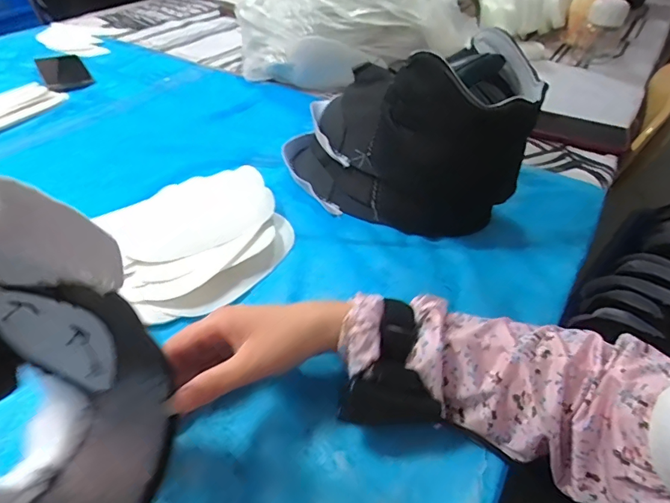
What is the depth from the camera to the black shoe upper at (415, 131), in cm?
50.6
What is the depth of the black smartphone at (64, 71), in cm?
81.0
